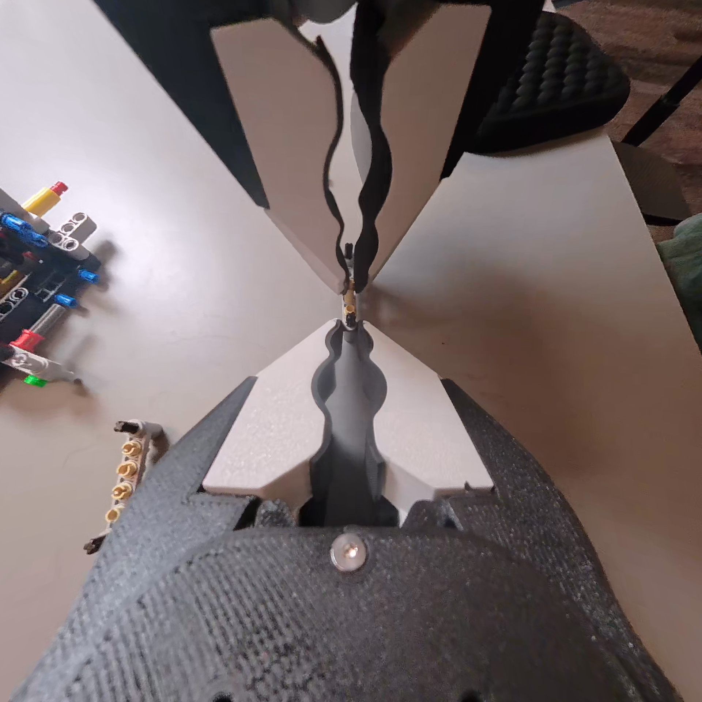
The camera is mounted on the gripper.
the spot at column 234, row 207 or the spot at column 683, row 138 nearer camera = spot at column 234, row 207
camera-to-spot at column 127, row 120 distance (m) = 0.199
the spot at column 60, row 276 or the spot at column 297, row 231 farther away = spot at column 60, row 276
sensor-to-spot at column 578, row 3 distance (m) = 1.777
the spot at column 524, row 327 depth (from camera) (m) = 0.174
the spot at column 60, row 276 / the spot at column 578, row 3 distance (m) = 3.030
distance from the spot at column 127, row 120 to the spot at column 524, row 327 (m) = 0.292
